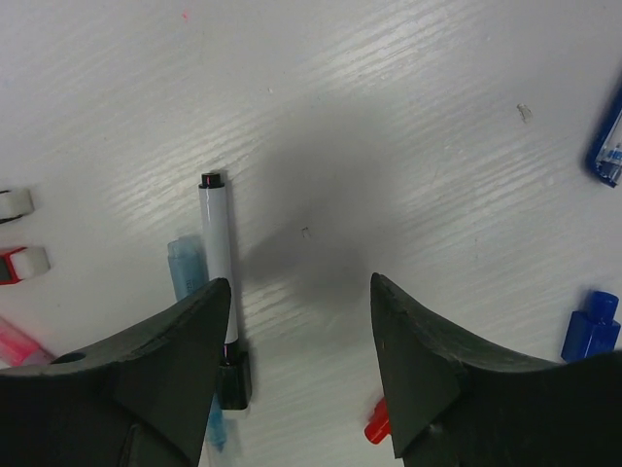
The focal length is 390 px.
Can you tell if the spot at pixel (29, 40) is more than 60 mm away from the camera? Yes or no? yes
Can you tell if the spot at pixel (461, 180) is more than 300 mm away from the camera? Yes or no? no
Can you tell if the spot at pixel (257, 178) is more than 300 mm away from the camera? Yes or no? no
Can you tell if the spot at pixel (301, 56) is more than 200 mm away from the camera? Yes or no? no
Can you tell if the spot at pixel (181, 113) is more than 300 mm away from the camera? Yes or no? no
